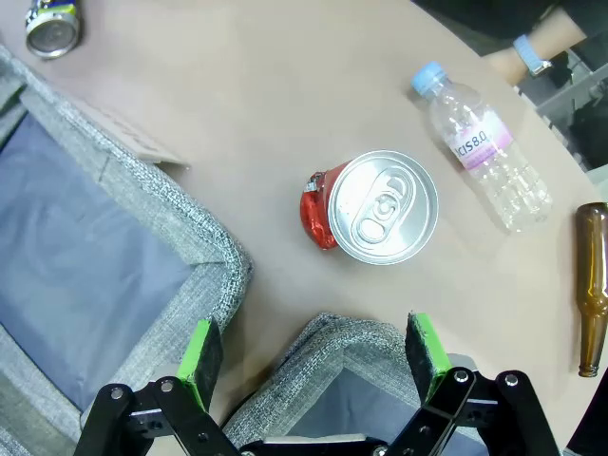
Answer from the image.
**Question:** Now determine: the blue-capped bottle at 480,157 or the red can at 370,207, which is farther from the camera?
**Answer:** Probably the blue-capped bottle.

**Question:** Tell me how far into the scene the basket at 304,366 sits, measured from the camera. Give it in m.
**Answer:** Its depth is about 0.172 m.

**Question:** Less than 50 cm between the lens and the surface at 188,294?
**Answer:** Yes.

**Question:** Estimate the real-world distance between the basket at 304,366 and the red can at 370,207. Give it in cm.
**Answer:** About 8.9 cm.

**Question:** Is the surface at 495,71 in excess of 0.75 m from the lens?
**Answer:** No.

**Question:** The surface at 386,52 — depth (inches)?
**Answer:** 11.8 in.

